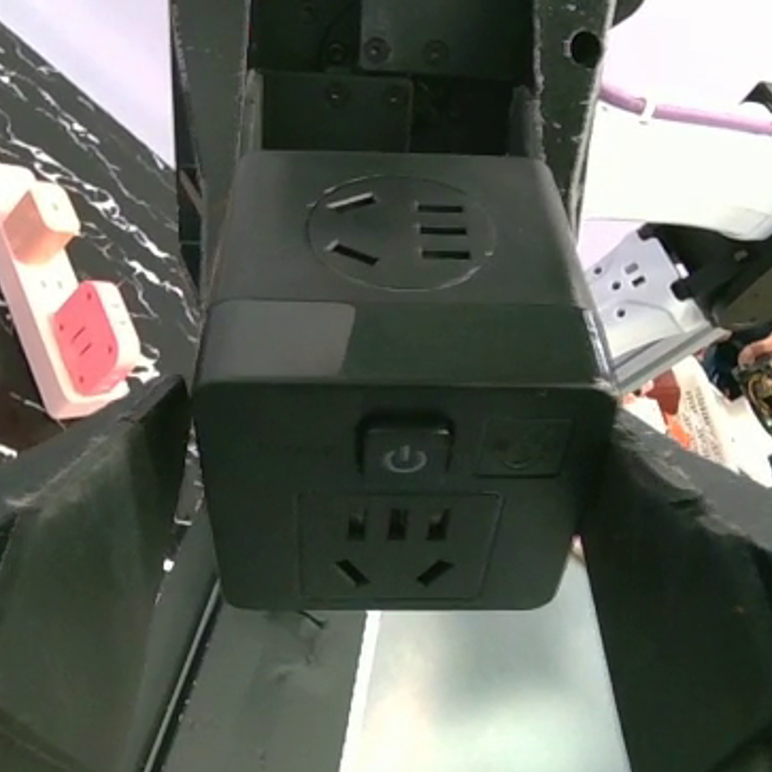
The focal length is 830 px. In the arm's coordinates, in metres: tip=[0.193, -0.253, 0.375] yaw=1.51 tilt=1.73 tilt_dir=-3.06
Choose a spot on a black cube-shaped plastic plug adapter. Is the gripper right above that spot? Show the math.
Black cube-shaped plastic plug adapter: pixel (405, 400)
Spot straight below the gripper: (375, 404)
Offset right in the image: about -0.015 m, ignoring height (the point only appears right of the landing spot because of the viewpoint)
Offset up in the image: about -0.028 m
Image right, in the arm's axes = (cos(yaw), sin(yaw)) = (cos(1.51), sin(1.51)) = (0.061, 0.998)
Image up, in the arm's axes = (-sin(yaw), cos(yaw)) = (-0.998, 0.061)
Move = offset right * image right + offset up * image up = -0.015 * (0.061, 0.998) + (-0.028) * (-0.998, 0.061) = (0.027, -0.017) m
Target = tip + move = (0.193, -0.253) + (0.027, -0.017) = (0.220, -0.270) m
Distance to move = sqrt(0.027^2 + (-0.017)^2) = 0.032 m
Lined up (within 0.02 m)? 0.032 >= 0.02, so no
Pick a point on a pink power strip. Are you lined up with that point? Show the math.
Pink power strip: pixel (73, 326)
Spot straight below the gripper: (375, 404)
Offset right in the image: about 0.006 m, ignoring height (the point only appears left of the landing spot because of the viewpoint)
Offset up in the image: about 0.311 m
Image right, in the arm's axes = (cos(yaw), sin(yaw)) = (cos(1.51), sin(1.51)) = (0.061, 0.998)
Image up, in the arm's axes = (-sin(yaw), cos(yaw)) = (-0.998, 0.061)
Move = offset right * image right + offset up * image up = 0.006 * (0.061, 0.998) + 0.311 * (-0.998, 0.061) = (-0.310, 0.025) m
Target = tip + move = (0.193, -0.253) + (-0.310, 0.025) = (-0.117, -0.228) m
Distance to move = sqrt((-0.310)^2 + 0.025^2) = 0.311 m
Lined up (within 0.02 m)? 0.311 >= 0.02, so no
